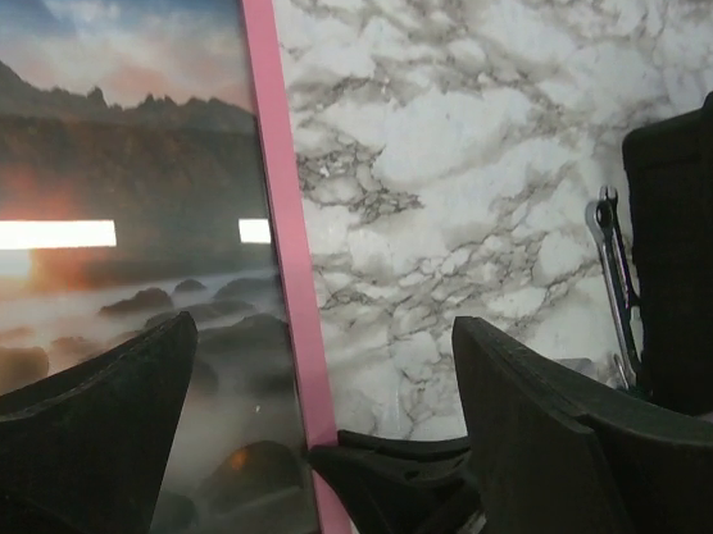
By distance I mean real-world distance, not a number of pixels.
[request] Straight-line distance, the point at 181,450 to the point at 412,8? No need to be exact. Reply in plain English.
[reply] About 0.37 meters apart.
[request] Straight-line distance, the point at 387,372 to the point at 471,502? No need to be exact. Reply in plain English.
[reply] About 0.16 meters apart.
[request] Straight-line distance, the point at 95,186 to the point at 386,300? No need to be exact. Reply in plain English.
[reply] About 0.21 meters apart.
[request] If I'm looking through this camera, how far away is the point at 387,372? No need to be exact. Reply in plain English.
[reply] I'd estimate 0.39 meters.
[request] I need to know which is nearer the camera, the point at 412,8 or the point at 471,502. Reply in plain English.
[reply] The point at 471,502 is the nearer one.
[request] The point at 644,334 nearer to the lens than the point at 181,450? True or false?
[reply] false
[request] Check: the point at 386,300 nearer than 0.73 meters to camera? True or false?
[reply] true
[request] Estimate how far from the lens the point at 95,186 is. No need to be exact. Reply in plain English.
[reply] It's about 0.29 meters away.
